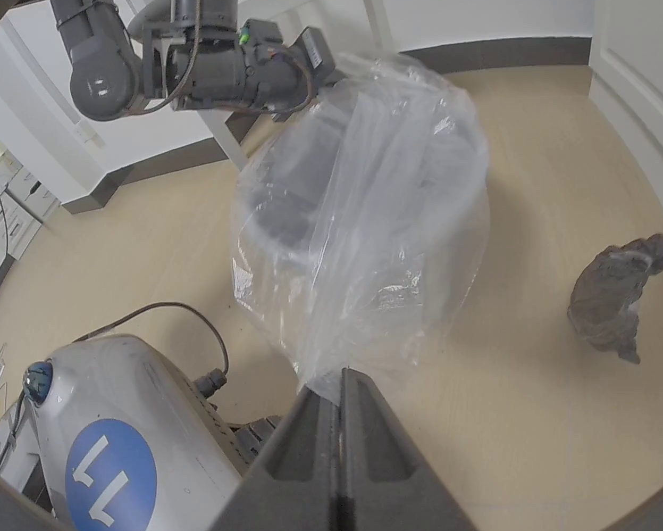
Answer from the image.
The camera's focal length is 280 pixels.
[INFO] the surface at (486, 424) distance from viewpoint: 11.0in
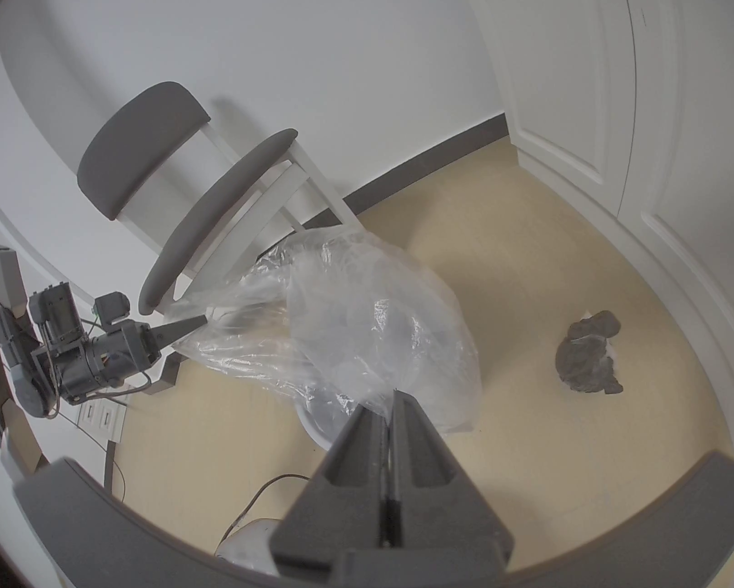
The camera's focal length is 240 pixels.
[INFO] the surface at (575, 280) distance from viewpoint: 14.6in
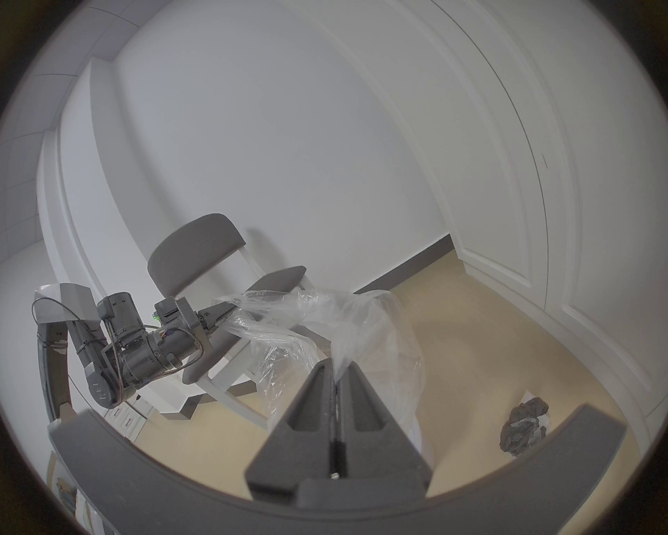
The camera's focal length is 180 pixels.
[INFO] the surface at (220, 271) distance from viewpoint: 33.1in
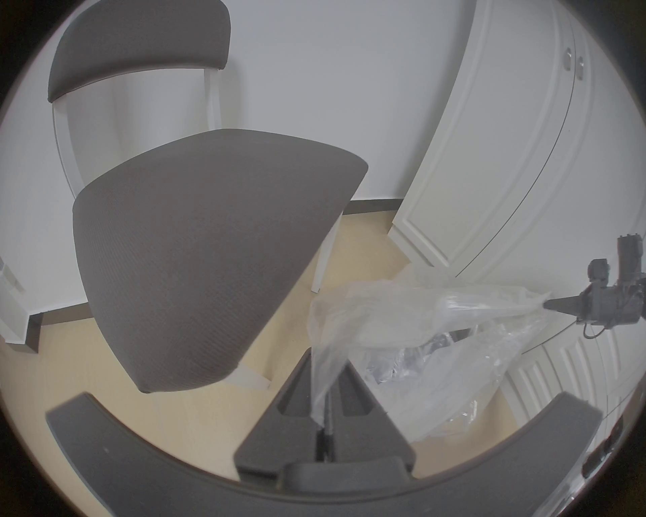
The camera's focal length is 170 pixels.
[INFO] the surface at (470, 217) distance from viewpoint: 19.5in
